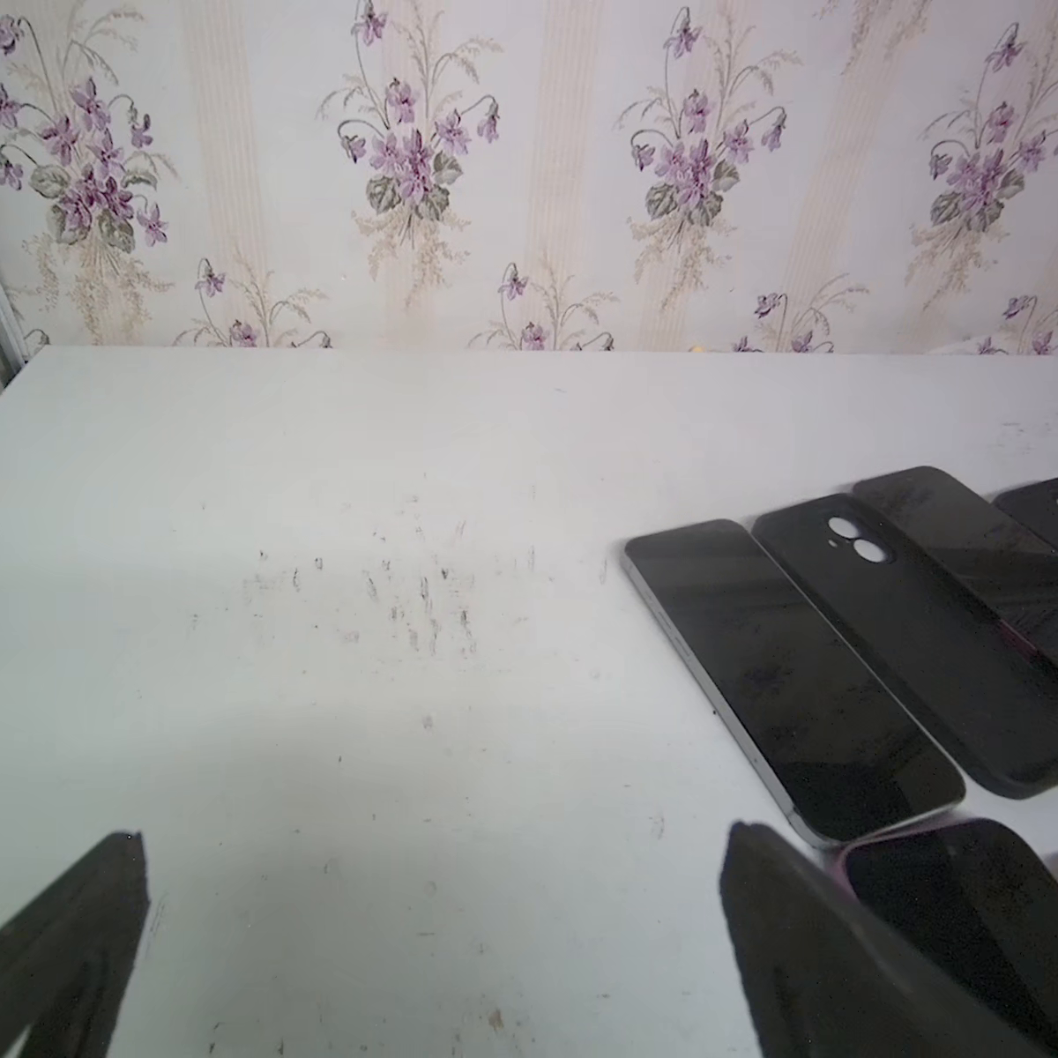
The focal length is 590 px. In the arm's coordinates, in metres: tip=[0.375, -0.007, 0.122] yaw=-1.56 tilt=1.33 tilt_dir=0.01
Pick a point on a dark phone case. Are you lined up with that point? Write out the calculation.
Dark phone case: at (1012, 718)
Spot straight below the gripper: (439, 1038)
Gap right in the image ≈ 0.237 m
Gap up in the image ≈ 0.096 m
Image right, in the arm's axes = (cos(yaw), sin(yaw)) = (cos(-1.56), sin(-1.56)) = (0.011, -1.000)
Image up, in the arm's axes = (-sin(yaw), cos(yaw)) = (1.000, 0.011)
Move = gap right · image right + gap up · image up = 0.237 · (0.011, -1.000) + 0.096 · (1.000, 0.011) = (0.099, -0.236) m
New position = tip + move = (0.375, -0.007) + (0.099, -0.236) = (0.474, -0.243) m
Length of the move = √(0.099² + (-0.236)²) = 0.256 m
Lined up (within 0.02 m)? 0.256 ≥ 0.02, so no
